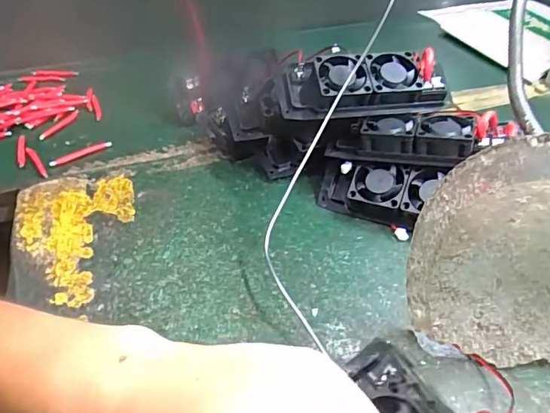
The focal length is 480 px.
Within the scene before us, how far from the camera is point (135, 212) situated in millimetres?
403

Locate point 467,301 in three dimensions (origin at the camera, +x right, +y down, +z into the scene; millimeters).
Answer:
(112, 55, 283)

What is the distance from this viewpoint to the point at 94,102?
55.0 cm

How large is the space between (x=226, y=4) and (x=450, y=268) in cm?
144.7

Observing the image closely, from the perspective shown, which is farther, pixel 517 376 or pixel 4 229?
pixel 4 229

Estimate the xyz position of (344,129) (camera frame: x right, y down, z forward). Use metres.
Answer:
(0.058, -0.064, 0.403)

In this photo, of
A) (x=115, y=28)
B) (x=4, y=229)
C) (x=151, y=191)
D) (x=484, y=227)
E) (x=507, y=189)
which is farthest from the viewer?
(x=115, y=28)

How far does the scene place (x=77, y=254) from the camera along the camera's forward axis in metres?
0.37

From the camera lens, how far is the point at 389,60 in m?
0.39

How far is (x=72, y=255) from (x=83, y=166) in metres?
0.12

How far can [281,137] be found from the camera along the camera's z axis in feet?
1.40

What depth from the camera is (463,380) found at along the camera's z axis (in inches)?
11.06

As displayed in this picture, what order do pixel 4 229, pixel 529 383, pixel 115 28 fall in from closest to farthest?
pixel 529 383, pixel 4 229, pixel 115 28

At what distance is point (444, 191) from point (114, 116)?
40.8 cm

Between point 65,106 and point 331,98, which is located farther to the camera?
point 65,106

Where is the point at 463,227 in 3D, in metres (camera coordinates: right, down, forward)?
(0.097, 0.011, 0.249)

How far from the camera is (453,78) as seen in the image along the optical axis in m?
0.57

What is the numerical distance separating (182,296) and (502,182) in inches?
8.46

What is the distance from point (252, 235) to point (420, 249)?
142 mm

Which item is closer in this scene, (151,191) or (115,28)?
(151,191)

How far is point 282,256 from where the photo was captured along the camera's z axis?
0.36m

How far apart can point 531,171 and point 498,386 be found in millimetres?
143

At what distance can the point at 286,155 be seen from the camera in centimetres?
42.8
